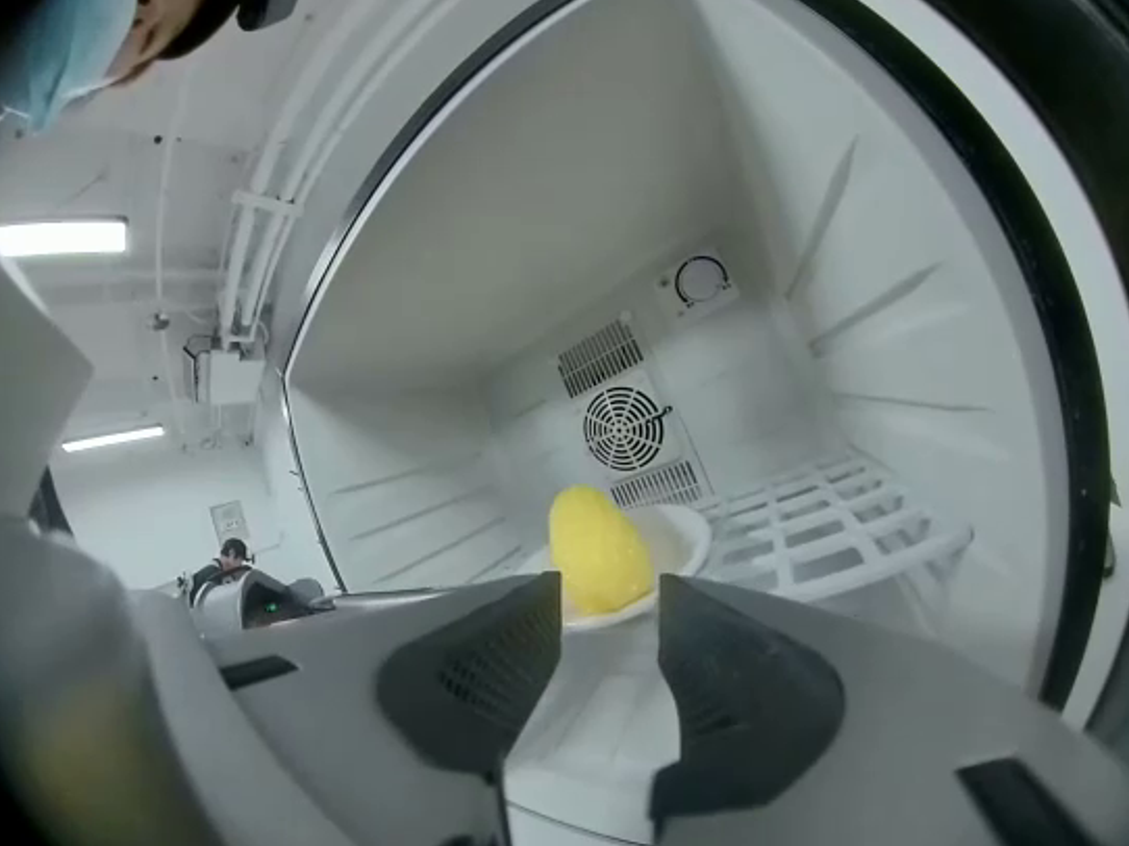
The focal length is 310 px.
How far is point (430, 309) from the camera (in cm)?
21.1
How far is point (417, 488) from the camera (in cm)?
27.3
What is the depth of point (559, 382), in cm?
32.7
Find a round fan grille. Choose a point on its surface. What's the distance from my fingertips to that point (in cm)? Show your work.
Where the fingertips would meet: at (593, 567), depth ≈ 10.7 cm
Round fan grille: at (623, 421), depth ≈ 29.0 cm
Forward = object depth − fingertip depth = 29.0 − 10.7 = 18.3 cm
Right of the fingertips ≈ 1.7 cm
Down from the fingertips ≈ -5.1 cm
Total distance = √(forward² + right² + down²) = √(18.3² + 1.7² + (-5.1)²) = 19.1 cm
